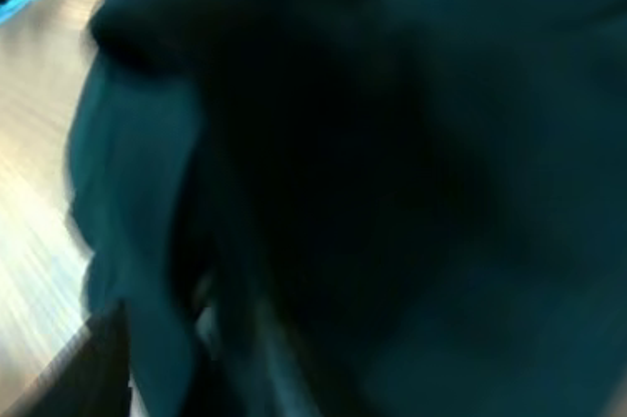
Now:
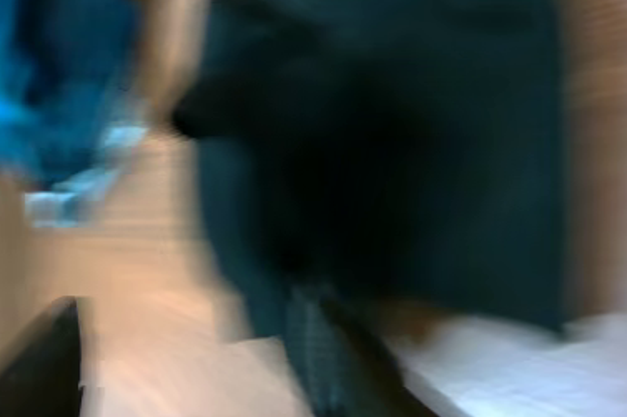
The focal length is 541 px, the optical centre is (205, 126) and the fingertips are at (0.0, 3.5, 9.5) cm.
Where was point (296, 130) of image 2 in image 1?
[278, 111]
